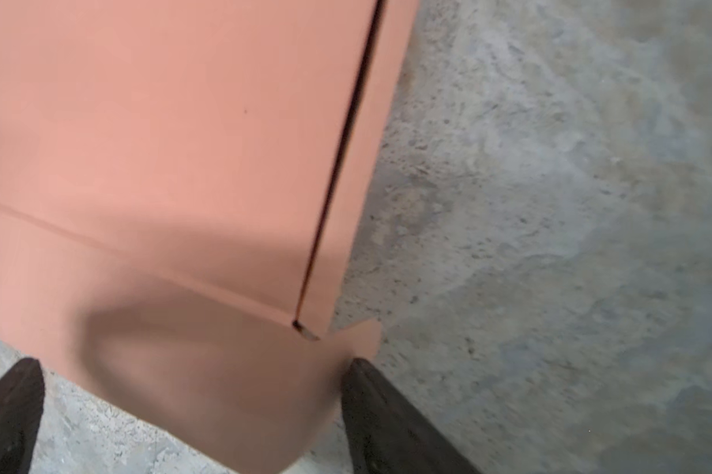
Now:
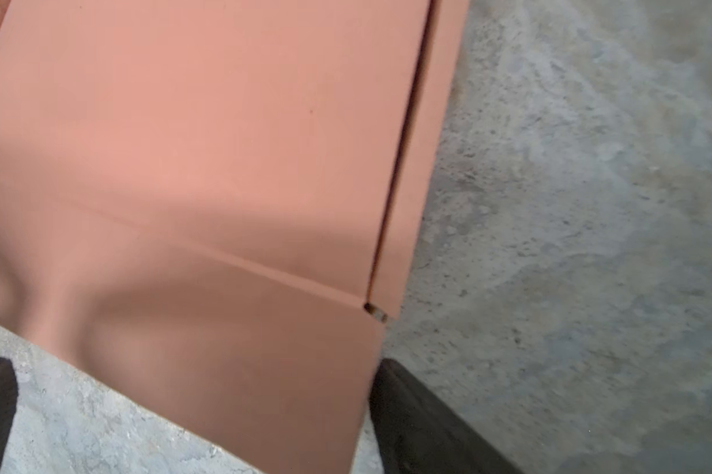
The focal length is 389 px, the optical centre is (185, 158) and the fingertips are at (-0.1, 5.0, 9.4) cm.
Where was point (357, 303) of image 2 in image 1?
[287, 321]
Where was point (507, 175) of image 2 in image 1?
[461, 169]
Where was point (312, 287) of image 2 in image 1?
[242, 303]
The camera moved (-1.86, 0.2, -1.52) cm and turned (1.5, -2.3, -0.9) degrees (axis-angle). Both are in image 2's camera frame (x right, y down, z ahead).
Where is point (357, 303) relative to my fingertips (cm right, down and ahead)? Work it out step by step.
Match in image 1: (287, 321)
Lens distortion: small
Corrected for the turn = (287, 321) rotated by (-1.5, 2.3, 0.9) degrees = (302, 337)
Disparity in x = 302 − 357 = -55 px
Pixels from centre = 302 − 185 = 117 px
Depth = (focal length × move right − pixels from centre × move ahead) ÷ disparity = (389 × (-1.86) − 117 × (-1.52)) ÷ (-55) = (-723.54 − (-177.84)) ÷ (-55) = -545.7 ÷ (-55) = 9.9 cm
Right of the camera ≈ 4.4 cm
Down from the camera ≈ 3.5 cm
From the fingertips = (right, down, depth) − fingertips = (4.4, 3.5, 9.9) − (-0.1, 5.0, 9.4) = (4.5, -1.5, 0.5) cm
Between the fingers? maybe
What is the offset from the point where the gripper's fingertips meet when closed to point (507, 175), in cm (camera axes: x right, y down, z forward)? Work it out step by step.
Match in image 1: (461, 169)
Lens distortion: small
Corrected for the turn = (461, 169) rotated by (-1.5, 2.3, 0.9) degrees = (485, 184)
Disparity in x = 485 − 507 = -22 px
Pixels from centre = 485 − 185 = 300 px
Depth = (focal length × move right − pixels from centre × move ahead) ÷ disparity = (389 × (-1.86) − 300 × (-1.52)) ÷ (-22) = (-723.54 − (-456)) ÷ (-22) = -267.54 ÷ (-22) = 12.2 cm
Right of the camera = (x − centre x) × depth ÷ focal length = (507 − 185) × 12.2 ÷ 389 = 10.1 cm
Down from the camera = (y − centre y) × depth ÷ focal length = (175 − 158) × 12.2 ÷ 389 = 0.5 cm
From the fingertips = (right, down, depth) − fingertips = (10.1, 0.5, 12.2) − (-0.1, 5.0, 9.4) = (10.2, -4.5, 2.8) cm
Between the fingers? no
